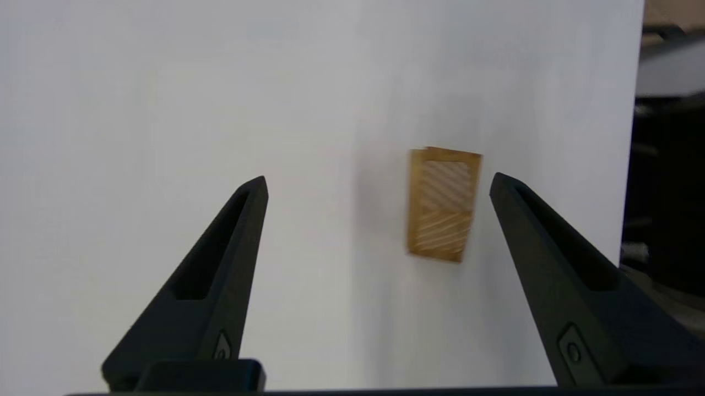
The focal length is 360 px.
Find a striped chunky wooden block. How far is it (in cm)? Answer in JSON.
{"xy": [444, 168], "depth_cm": 19.6}
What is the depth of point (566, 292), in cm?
8.0
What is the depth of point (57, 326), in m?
0.27
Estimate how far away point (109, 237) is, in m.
0.26
